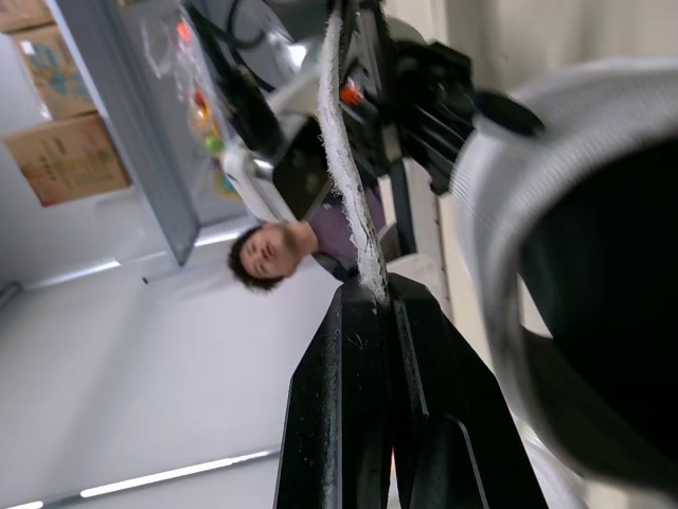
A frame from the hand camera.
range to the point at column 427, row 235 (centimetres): 45
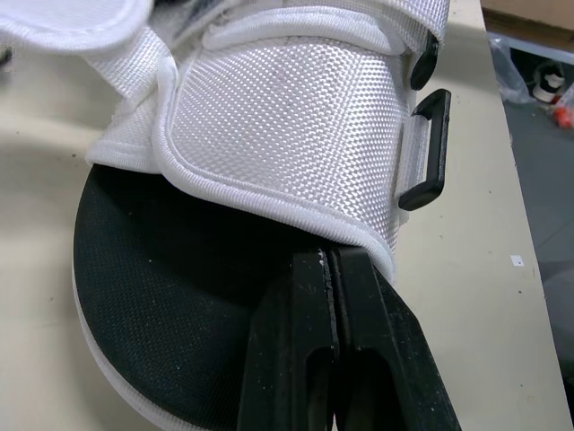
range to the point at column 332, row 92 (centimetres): 9
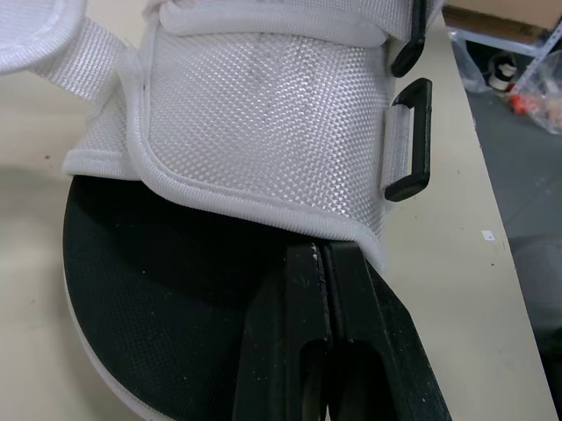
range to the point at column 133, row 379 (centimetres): 8
